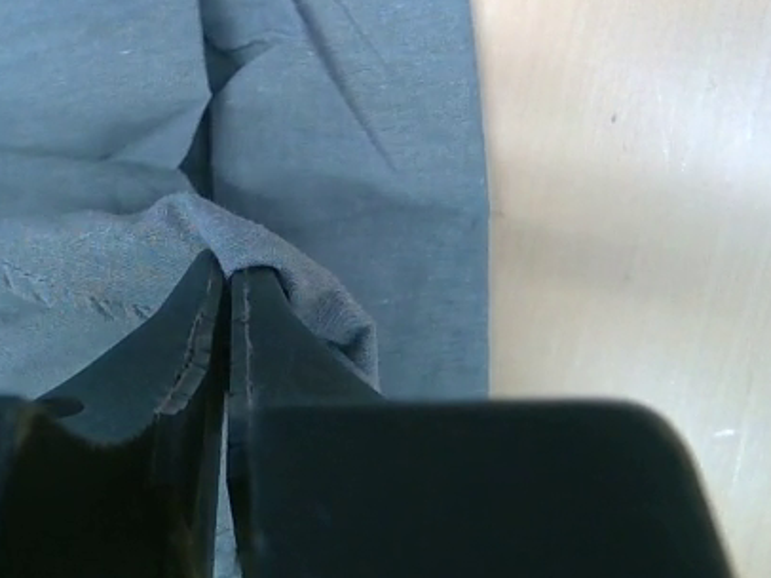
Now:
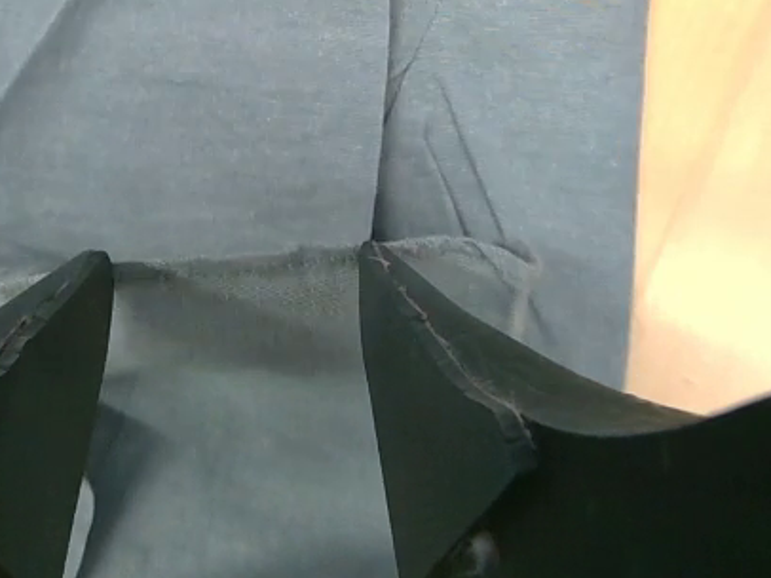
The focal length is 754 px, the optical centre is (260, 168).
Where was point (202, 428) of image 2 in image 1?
hidden
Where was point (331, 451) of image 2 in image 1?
hidden
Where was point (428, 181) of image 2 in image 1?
out of view
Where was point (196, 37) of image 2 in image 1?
out of view
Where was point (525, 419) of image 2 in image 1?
on the gripper
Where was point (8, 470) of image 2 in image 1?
on the gripper
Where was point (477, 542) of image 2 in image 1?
on the gripper
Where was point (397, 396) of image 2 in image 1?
on the gripper
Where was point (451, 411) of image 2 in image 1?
on the gripper
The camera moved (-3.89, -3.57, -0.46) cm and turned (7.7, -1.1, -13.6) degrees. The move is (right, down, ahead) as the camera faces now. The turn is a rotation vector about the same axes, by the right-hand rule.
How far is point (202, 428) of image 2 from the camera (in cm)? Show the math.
Same point in image 1: hidden, so can't triangulate
Depth by eye ≈ 22.9 cm
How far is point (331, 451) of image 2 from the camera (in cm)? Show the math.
Same point in image 1: hidden, so can't triangulate
Depth by eye ≈ 21.9 cm
